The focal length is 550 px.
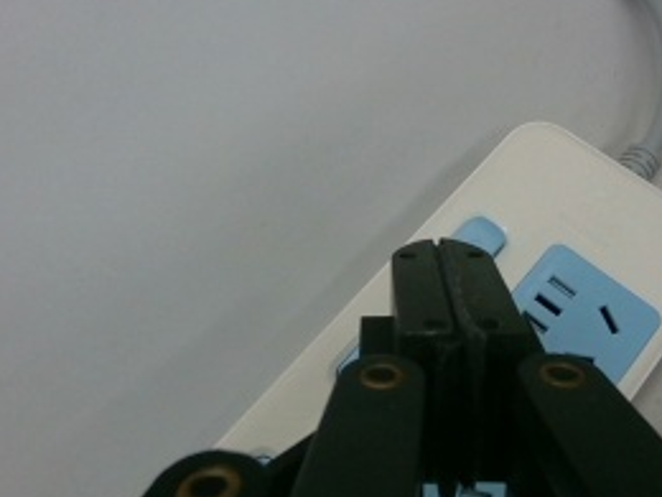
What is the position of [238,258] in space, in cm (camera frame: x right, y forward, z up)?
(-3.1, 19.3, -0.3)

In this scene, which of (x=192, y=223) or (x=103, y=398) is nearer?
(x=103, y=398)

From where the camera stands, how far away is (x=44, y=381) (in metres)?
0.185

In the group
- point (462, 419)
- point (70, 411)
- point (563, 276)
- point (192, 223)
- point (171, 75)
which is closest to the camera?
point (462, 419)

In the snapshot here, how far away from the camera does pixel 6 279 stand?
0.665 feet

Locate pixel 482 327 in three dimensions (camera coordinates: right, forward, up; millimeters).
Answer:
(23, 81, -12)

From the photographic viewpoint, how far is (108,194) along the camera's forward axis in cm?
21.2

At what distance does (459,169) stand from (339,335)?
3.25 inches

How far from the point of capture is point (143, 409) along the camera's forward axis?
17.7cm

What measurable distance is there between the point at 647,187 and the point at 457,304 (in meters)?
0.100

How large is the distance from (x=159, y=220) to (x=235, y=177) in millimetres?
31

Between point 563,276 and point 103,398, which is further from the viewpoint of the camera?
point 103,398

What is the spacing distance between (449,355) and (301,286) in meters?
0.109

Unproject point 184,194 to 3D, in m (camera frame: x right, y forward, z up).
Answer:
(-0.052, 0.207, 0.019)

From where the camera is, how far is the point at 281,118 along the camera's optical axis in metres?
0.215

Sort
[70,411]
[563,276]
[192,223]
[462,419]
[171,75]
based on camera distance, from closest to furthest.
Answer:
1. [462,419]
2. [563,276]
3. [70,411]
4. [192,223]
5. [171,75]

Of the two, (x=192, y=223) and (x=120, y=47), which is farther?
(x=120, y=47)

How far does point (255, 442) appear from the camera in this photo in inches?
5.49

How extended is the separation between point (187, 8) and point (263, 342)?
0.155 meters

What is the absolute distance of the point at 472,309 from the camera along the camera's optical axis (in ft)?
0.283

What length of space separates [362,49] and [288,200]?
0.242 ft

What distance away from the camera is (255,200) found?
20.2 cm

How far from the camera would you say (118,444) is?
17.3cm
